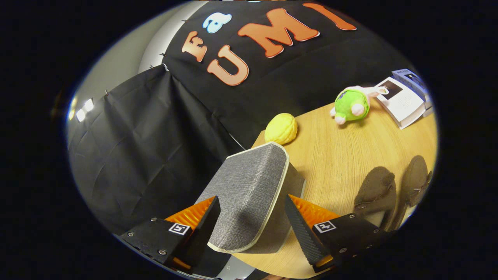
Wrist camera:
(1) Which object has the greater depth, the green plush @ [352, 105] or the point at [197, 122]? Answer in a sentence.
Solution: Depth comparison of the green plush @ [352, 105] and the point at [197, 122]: the farther is the point at [197, 122].
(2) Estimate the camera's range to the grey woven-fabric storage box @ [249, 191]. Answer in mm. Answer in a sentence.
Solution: From where the picture was taken, the grey woven-fabric storage box @ [249, 191] is about 183 millimeters away.
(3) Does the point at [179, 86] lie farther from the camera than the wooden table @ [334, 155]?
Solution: yes
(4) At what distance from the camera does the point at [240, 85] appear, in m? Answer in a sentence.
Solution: Along the camera's viewing axis, the point at [240, 85] is 0.764 meters out.
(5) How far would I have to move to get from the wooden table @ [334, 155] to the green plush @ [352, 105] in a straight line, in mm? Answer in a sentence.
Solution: Measured in 3D, the distance from the wooden table @ [334, 155] to the green plush @ [352, 105] is 177 millimeters.
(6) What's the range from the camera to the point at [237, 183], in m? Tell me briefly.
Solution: The point at [237, 183] sits 0.223 meters from the camera.
